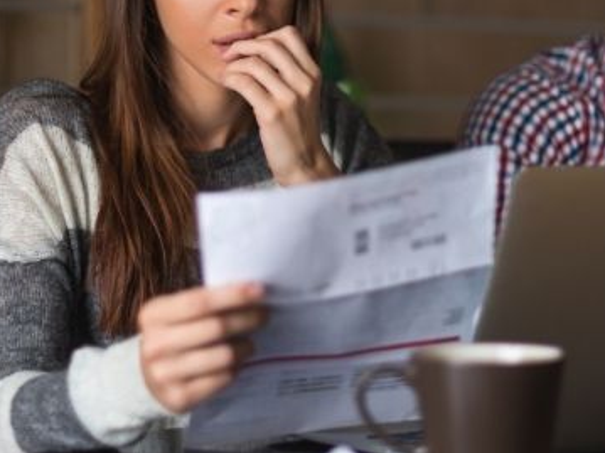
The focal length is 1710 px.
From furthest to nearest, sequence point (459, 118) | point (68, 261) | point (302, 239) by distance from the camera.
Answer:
point (459, 118) → point (68, 261) → point (302, 239)

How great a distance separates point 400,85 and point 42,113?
177cm

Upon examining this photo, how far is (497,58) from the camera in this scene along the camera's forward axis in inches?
133

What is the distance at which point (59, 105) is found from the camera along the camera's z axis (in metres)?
1.57

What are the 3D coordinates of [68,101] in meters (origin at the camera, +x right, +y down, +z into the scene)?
(-0.22, -0.12, 1.58)

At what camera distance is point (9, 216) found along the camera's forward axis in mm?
1452

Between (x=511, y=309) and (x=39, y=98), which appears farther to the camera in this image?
(x=39, y=98)

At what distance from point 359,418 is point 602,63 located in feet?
3.84

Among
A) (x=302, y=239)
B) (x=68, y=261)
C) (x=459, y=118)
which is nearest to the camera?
(x=302, y=239)

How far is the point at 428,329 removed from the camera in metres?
1.11

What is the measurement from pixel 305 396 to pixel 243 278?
0.46 feet

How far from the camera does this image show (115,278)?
4.89ft

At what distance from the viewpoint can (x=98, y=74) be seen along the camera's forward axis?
1.64 meters

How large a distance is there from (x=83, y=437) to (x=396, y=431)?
0.23 metres

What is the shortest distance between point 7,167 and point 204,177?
0.76 ft

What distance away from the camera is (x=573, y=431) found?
3.85 feet

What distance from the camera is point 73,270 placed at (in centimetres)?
151

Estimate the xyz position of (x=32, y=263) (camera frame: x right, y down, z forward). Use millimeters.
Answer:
(-226, 31, 1426)

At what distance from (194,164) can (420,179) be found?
672 mm

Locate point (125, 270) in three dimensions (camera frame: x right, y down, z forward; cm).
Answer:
(-15, 4, 149)

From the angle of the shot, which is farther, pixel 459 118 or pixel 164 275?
pixel 459 118

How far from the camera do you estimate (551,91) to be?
2.17 meters

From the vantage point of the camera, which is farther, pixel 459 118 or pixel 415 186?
pixel 459 118
